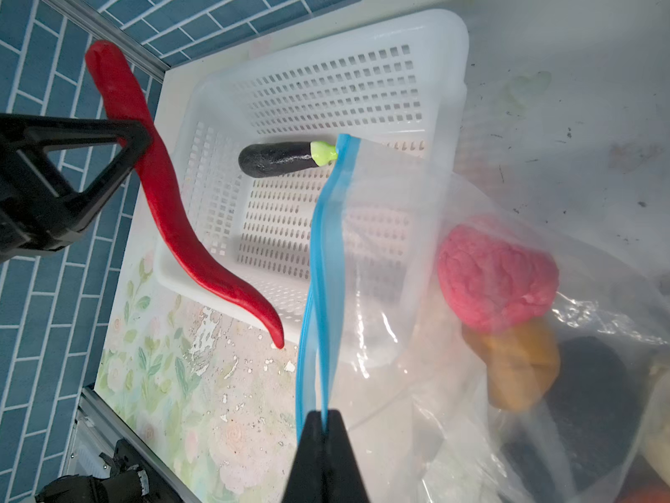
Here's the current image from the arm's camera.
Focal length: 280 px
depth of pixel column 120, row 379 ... 552mm.
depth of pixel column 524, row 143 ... 284mm.
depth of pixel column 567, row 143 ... 269mm.
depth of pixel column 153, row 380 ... 497mm.
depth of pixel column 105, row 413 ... 556mm.
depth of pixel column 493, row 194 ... 288mm.
